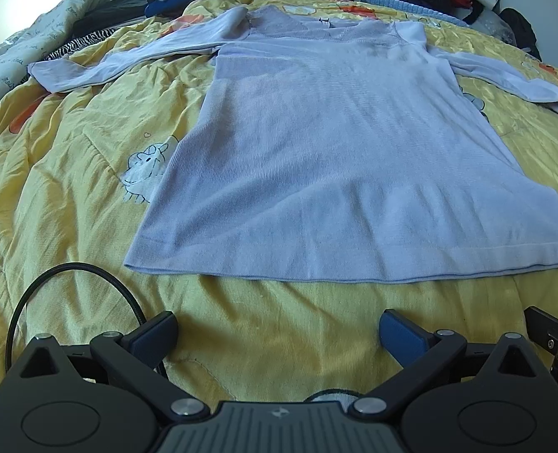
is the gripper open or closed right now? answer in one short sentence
the gripper is open.
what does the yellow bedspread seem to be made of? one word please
fabric
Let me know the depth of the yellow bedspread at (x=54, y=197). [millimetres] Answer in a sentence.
From the lens, the yellow bedspread at (x=54, y=197) is about 183 millimeters away.
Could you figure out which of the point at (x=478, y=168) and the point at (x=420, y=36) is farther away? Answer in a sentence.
Of the point at (x=478, y=168) and the point at (x=420, y=36), the one with the larger depth is the point at (x=420, y=36).
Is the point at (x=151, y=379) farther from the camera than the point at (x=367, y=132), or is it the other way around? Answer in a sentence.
Looking at the point at (x=151, y=379) and the point at (x=367, y=132), the one further back is the point at (x=367, y=132).
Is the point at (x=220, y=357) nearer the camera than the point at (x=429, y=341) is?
no
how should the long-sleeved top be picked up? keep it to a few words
pinch an edge and lift gently
